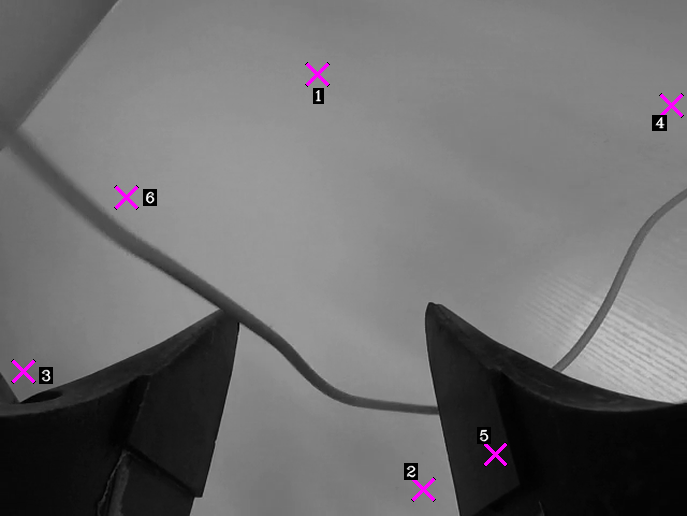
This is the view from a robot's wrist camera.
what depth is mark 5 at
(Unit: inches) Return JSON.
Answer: {"estimate_in": 3.2}
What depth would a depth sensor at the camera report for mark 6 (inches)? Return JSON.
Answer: {"estimate_in": 15.4}
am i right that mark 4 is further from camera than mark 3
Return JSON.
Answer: {"estimate": false}
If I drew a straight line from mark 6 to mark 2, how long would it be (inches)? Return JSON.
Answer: {"estimate_in": 13.7}
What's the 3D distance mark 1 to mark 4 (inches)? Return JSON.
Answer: {"estimate_in": 10.1}
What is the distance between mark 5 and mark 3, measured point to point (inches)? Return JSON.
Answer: {"estimate_in": 16.7}
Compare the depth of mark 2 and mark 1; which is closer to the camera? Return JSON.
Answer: {"estimate": "mark 2"}
